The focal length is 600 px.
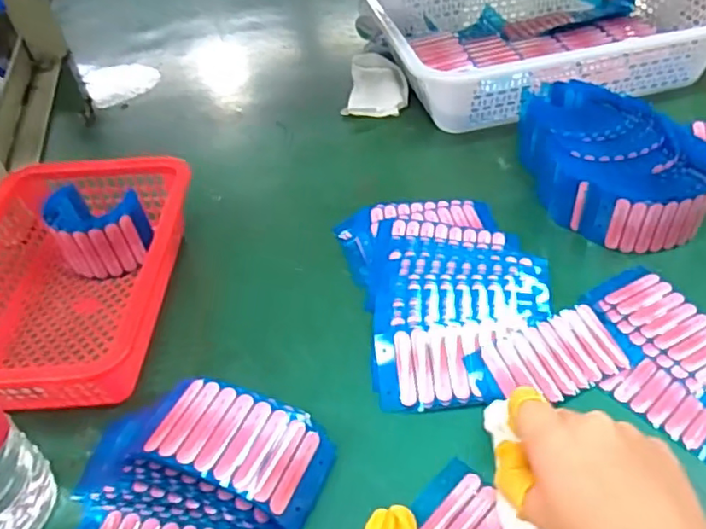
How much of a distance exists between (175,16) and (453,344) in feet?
2.332

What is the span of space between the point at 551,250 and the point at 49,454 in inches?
15.47

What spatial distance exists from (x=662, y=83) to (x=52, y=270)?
627mm

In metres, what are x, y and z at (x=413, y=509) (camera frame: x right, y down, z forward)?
(0.035, 0.141, 0.346)

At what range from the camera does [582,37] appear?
68.3 centimetres

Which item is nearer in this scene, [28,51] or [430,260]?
[430,260]

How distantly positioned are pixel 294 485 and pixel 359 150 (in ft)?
1.227

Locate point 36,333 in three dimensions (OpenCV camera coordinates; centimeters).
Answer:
(-24.2, 5.3, 47.6)

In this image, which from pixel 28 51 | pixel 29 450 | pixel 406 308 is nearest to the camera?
pixel 29 450

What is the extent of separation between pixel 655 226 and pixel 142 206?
0.429 meters

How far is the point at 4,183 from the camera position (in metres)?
0.514

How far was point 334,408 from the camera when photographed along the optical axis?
1.319 feet

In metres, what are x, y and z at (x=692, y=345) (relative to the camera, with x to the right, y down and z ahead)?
(0.236, 0.057, 0.407)

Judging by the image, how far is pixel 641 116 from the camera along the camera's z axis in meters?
0.520

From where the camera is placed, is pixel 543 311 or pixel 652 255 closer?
pixel 543 311

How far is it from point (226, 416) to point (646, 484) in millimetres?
226

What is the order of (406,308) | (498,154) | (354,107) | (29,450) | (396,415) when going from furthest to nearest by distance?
1. (354,107)
2. (498,154)
3. (406,308)
4. (396,415)
5. (29,450)

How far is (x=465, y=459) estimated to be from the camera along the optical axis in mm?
367

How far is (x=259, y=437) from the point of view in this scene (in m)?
0.348

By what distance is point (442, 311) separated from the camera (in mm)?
425

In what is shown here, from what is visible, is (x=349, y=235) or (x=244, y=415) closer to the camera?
(x=244, y=415)

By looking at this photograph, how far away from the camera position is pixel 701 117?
605mm

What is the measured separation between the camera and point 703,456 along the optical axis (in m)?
0.350
